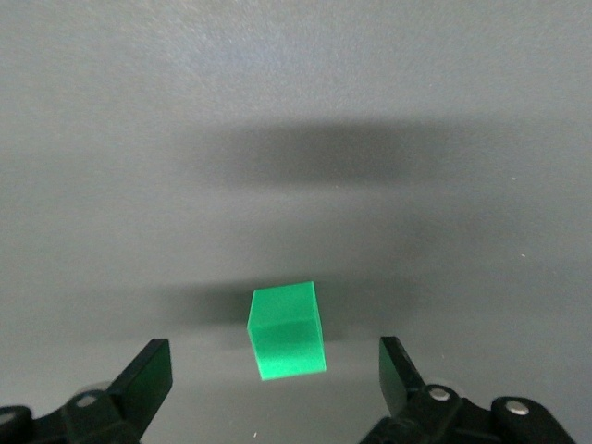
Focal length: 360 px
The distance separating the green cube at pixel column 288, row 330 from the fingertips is 0.017 meters.
